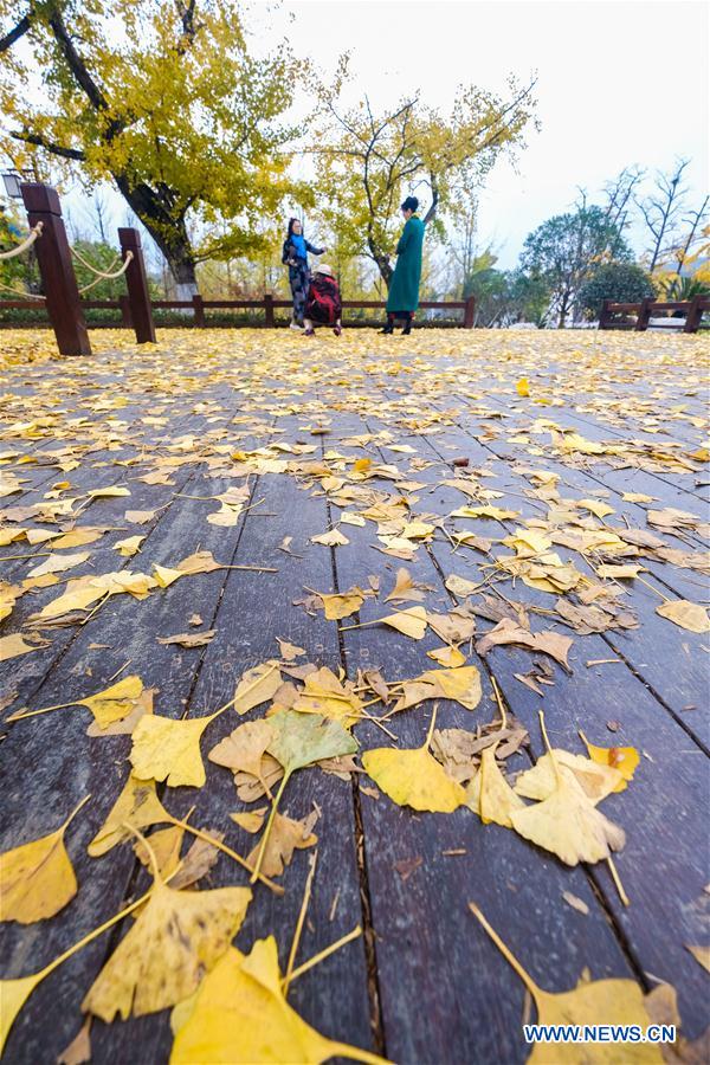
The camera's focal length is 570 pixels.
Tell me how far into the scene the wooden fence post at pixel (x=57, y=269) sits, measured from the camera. 393.8 cm.
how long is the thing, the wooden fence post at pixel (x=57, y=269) I'd guess 121.4 cm.
